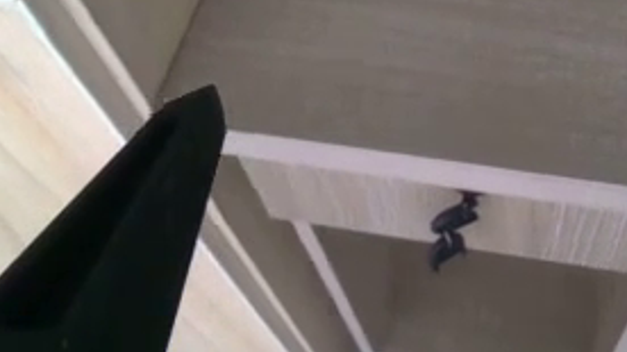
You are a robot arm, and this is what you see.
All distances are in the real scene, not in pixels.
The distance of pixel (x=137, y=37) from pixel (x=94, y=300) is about 32.1 centimeters.
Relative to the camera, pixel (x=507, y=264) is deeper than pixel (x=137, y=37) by 55.0 centimeters.
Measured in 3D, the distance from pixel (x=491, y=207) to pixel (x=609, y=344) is 37.7 centimeters.
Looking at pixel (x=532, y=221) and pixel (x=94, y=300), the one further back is pixel (x=532, y=221).
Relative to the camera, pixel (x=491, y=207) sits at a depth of 43.9 centimeters.
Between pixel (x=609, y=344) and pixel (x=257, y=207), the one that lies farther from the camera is pixel (x=609, y=344).
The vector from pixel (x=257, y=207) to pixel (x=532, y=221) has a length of 21.7 centimeters.
